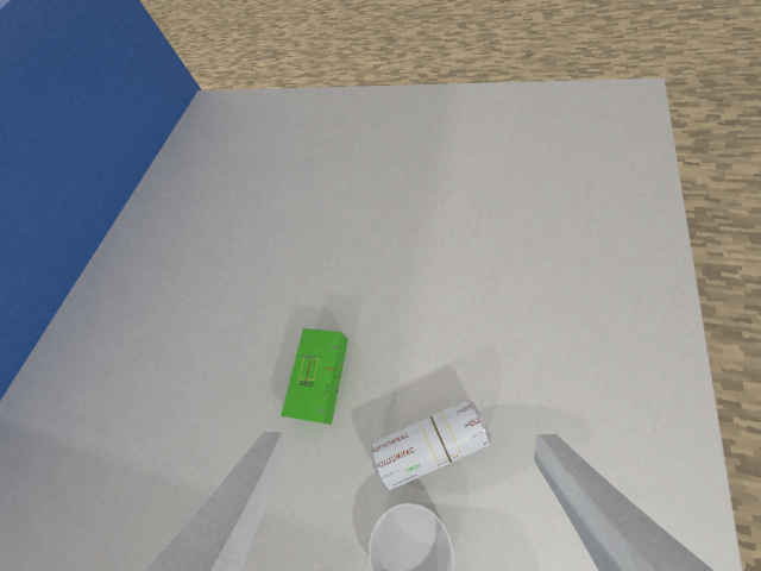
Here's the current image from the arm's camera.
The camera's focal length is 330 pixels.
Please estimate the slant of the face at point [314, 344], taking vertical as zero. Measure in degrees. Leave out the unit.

90

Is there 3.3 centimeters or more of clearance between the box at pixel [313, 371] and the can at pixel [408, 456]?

Yes

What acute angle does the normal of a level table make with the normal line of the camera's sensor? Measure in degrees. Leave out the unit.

27

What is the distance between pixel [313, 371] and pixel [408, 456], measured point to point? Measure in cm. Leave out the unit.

16.0

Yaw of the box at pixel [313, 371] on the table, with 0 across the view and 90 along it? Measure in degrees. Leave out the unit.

81

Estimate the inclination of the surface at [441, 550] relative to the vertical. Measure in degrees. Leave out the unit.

90

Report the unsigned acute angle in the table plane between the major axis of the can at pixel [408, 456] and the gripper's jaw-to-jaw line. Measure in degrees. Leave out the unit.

22

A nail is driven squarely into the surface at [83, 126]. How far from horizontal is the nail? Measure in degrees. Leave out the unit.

0

